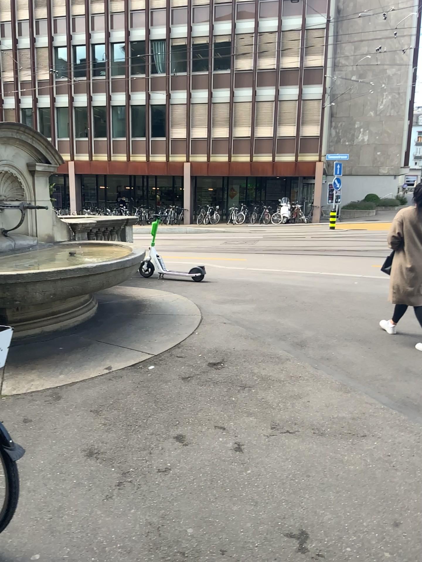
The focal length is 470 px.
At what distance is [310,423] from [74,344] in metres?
2.46

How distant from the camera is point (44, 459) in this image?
103 inches

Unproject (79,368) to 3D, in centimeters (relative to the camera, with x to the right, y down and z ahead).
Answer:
(-109, 78, 389)

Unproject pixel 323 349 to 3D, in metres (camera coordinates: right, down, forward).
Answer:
(1.08, 0.71, 4.47)

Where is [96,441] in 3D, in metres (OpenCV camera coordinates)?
(-0.68, 1.00, 2.80)

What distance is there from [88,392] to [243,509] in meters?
1.66

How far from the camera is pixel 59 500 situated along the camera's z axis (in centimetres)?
226

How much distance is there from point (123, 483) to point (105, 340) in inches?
92.6

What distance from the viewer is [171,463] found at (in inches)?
101

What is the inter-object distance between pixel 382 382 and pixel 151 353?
1.99 meters

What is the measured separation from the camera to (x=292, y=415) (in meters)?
3.15

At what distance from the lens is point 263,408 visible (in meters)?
3.24

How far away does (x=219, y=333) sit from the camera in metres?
4.90

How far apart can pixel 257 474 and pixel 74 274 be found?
8.90ft

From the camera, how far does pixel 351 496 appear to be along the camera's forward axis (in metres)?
2.30

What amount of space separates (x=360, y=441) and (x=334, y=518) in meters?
0.75

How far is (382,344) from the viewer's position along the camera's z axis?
4.61 m

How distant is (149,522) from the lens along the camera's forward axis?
6.91ft
